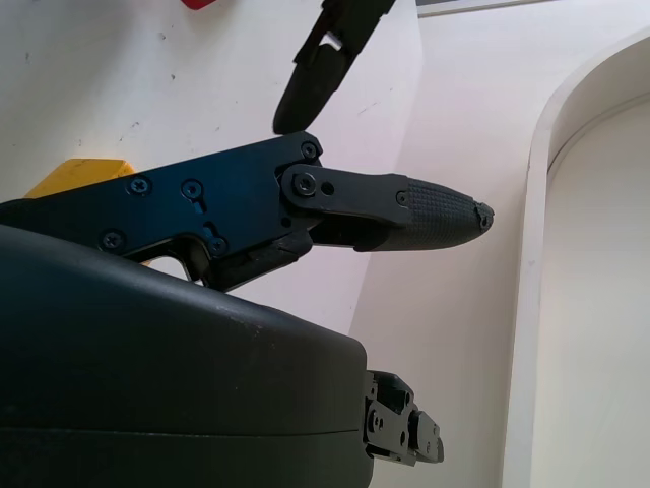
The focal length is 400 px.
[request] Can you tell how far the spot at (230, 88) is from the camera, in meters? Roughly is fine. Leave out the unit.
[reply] 0.32
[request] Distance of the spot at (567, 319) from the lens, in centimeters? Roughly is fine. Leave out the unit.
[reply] 74
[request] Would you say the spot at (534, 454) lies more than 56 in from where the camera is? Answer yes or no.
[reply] No
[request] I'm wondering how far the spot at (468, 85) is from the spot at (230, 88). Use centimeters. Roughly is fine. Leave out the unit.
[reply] 96
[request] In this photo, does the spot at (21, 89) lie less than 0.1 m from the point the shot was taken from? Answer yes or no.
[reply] No
